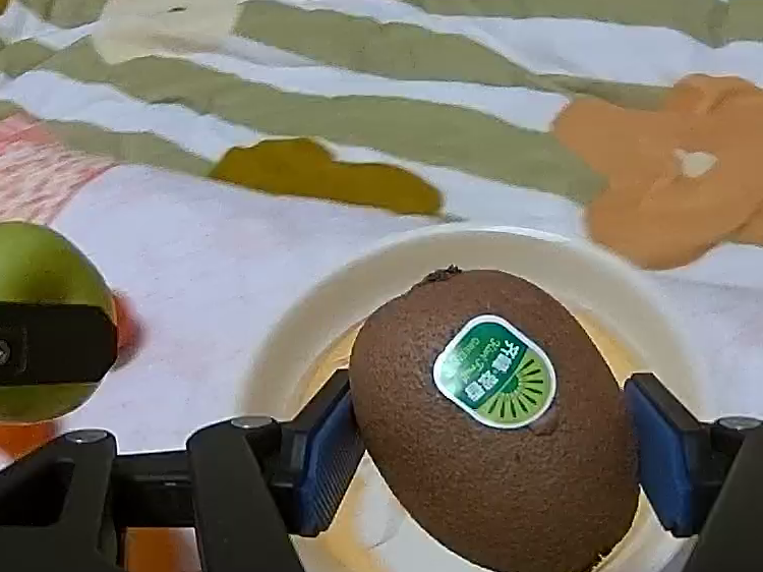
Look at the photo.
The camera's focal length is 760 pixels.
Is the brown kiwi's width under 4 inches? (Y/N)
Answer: Y
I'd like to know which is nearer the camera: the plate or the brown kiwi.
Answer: The brown kiwi
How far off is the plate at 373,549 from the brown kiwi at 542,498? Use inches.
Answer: 8 inches
